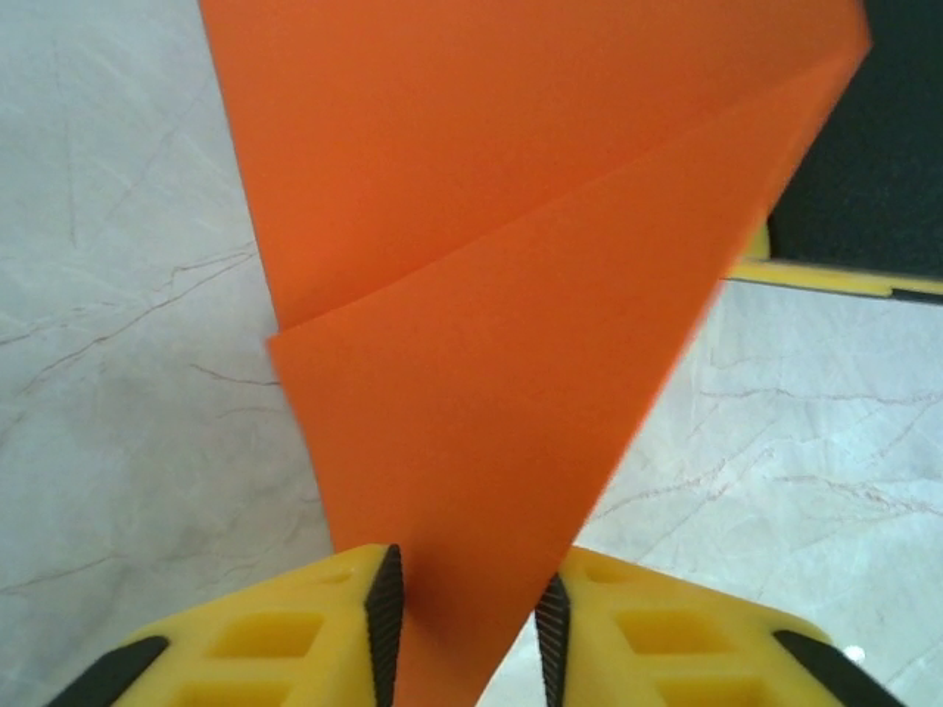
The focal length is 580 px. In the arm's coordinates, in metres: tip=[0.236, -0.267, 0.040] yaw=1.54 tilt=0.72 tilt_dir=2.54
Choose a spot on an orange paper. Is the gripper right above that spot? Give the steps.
Orange paper: at (506, 195)
Spot straight below the gripper: (468, 574)
Error right in the picture ~ -0.001 m
Error up in the picture ~ 0.057 m
Picture right, in the arm's axes = (cos(yaw), sin(yaw)) = (cos(1.54), sin(1.54)) = (0.031, 1.000)
Picture up, in the arm's axes = (-sin(yaw), cos(yaw)) = (-1.000, 0.031)
Move = error right * picture right + error up * picture up = -0.001 * (0.031, 1.000) + 0.057 * (-1.000, 0.031) = (-0.057, 0.001) m
Goal = tip + move = (0.236, -0.267) + (-0.057, 0.001) = (0.179, -0.266) m
Length of the move = sqrt((-0.057)**2 + 0.001**2) = 0.057 m
Lined up (within 0.02 m)? 0.057 >= 0.02, so no
